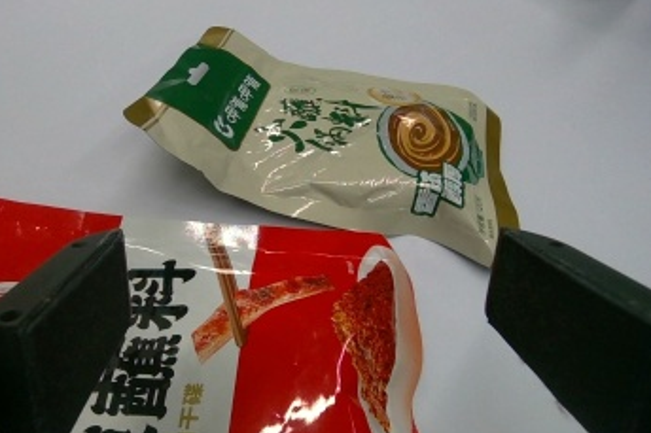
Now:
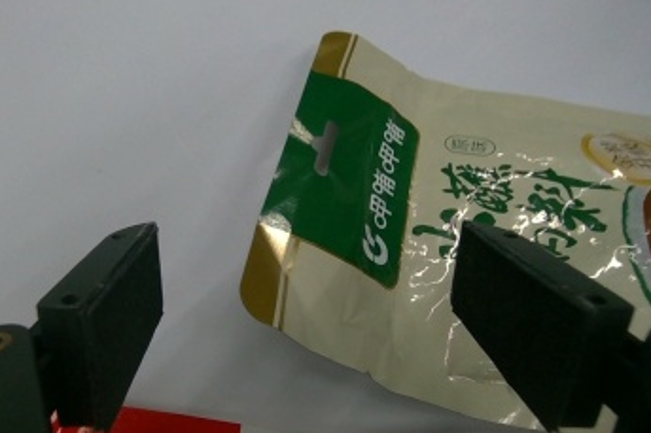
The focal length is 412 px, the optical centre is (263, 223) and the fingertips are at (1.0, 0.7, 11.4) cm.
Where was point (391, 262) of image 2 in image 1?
[235, 139]
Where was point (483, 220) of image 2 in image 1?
[299, 124]
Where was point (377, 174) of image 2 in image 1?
[234, 98]
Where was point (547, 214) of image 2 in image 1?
[339, 121]
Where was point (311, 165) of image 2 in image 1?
[186, 79]
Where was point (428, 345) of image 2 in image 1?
[252, 179]
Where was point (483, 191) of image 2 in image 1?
[303, 111]
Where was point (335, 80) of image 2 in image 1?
[214, 48]
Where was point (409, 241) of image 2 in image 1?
[251, 132]
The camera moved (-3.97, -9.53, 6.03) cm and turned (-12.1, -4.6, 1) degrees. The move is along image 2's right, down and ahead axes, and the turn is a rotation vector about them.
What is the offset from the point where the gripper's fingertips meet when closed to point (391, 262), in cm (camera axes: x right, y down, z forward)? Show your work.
Same point in image 1: (235, 139)
Lens distortion: small
With the camera's turn undone = (235, 139) rotated by (12.1, 4.6, -1) degrees = (265, 43)
Shift in y = 43 - 262 = -219 px
Pixels from centre = 43 - 223 = -180 px
Depth = (focal length * move down - pixels from centre * move ahead) / shift = (412 * (-9.53) - (-180) * 6.03) / (-219) = (-3926.36 - (-1085.4)) / (-219) = -2840.96 / (-219) = 13.0 cm
Right of the camera = (x - centre x) * depth / focal length = (391 - 263) * 13.0 / 412 = 4.0 cm
Down from the camera = (y - centre y) * depth / focal length = (262 - 223) * 13.0 / 412 = 1.2 cm
From the fingertips = (right, down, depth) - fingertips = (4.0, 1.2, 13.0) - (1.0, 0.7, 11.4) = (3.0, 0.5, 1.6) cm
Would the fingertips close on that exact spot? maybe
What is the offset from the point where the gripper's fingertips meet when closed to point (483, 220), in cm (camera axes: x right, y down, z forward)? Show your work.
Same point in image 1: (299, 124)
Lens distortion: small
With the camera's turn undone = (299, 124) rotated by (12.1, 4.6, -1) degrees = (334, 23)
Shift in y = 23 - 220 = -197 px
Pixels from centre = 23 - 223 = -200 px
Depth = (focal length * move down - pixels from centre * move ahead) / shift = (412 * (-9.53) - (-200) * 6.03) / (-197) = (-3926.36 - (-1206)) / (-197) = -2720.36 / (-197) = 13.8 cm
Right of the camera = (x - centre x) * depth / focal length = (483 - 263) * 13.8 / 412 = 7.4 cm
Down from the camera = (y - centre y) * depth / focal length = (220 - 223) * 13.8 / 412 = -0.1 cm
From the fingertips = (right, down, depth) - fingertips = (7.4, -0.1, 13.8) - (1.0, 0.7, 11.4) = (6.4, -0.8, 2.4) cm
Would the fingertips close on that exact spot? no
